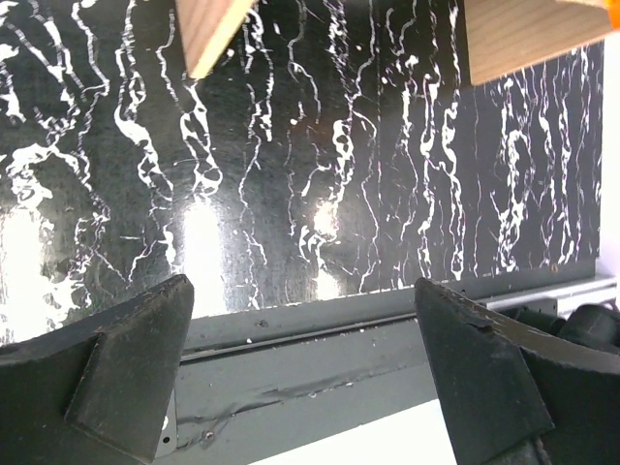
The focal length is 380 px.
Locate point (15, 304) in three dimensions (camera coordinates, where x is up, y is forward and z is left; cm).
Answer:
(-5.5, 29.8, 23.6)

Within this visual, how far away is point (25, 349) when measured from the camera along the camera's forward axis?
0.238ft

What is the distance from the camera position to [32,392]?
2.37 inches

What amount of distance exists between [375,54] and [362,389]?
402 millimetres

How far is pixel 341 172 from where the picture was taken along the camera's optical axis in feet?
1.417

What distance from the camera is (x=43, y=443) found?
6.6 cm

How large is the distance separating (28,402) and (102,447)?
0.099 ft

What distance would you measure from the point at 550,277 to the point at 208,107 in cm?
62.7

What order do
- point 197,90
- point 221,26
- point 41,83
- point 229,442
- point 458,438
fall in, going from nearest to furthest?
point 458,438, point 221,26, point 41,83, point 197,90, point 229,442

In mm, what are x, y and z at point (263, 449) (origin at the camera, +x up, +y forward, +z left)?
(-227, 397, 50)

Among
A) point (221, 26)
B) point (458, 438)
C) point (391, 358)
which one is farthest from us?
point (391, 358)

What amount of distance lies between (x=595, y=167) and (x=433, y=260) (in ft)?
1.398

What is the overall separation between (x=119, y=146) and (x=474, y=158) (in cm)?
44.9

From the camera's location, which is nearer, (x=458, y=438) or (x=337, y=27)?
(x=458, y=438)

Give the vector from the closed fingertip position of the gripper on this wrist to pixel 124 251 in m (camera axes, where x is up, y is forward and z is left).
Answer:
(0.006, 0.183, 0.163)

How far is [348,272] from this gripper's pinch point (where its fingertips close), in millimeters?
298

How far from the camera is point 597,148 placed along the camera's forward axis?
2.236 feet

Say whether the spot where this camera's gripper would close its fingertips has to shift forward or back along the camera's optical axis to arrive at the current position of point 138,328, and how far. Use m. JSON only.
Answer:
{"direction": "back", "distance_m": 0.052}

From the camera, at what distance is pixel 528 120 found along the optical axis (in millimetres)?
586

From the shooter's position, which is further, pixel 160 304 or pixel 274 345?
pixel 274 345

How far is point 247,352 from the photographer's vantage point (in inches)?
15.46

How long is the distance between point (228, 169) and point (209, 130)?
0.132 ft

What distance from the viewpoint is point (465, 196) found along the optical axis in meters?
0.528

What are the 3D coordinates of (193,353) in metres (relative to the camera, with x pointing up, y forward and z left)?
(-0.117, 0.377, 0.118)

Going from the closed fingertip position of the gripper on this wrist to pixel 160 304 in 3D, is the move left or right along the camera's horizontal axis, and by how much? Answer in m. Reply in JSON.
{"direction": "left", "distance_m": 0.043}

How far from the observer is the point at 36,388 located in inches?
2.40

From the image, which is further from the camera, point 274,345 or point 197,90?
point 274,345
